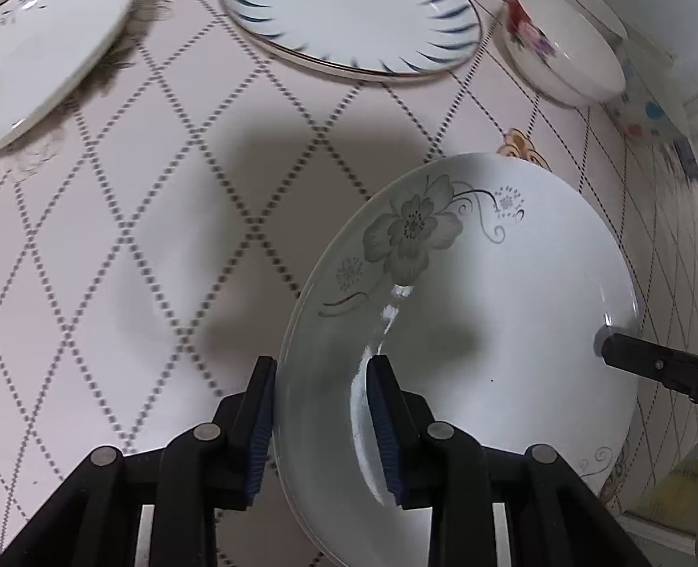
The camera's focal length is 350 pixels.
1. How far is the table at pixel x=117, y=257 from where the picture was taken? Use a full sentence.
The table at pixel x=117, y=257 has a depth from the camera of 14.9 centimeters.
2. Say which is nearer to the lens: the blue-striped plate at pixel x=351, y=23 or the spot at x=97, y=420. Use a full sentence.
Of the blue-striped plate at pixel x=351, y=23 and the spot at x=97, y=420, the lower depth value goes to the spot at x=97, y=420.
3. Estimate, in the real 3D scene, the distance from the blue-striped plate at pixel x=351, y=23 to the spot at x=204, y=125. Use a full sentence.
The real-world distance between the blue-striped plate at pixel x=351, y=23 and the spot at x=204, y=125 is approximately 13.3 centimeters.
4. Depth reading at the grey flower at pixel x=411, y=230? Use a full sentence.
The depth at the grey flower at pixel x=411, y=230 is 13.9 centimeters.
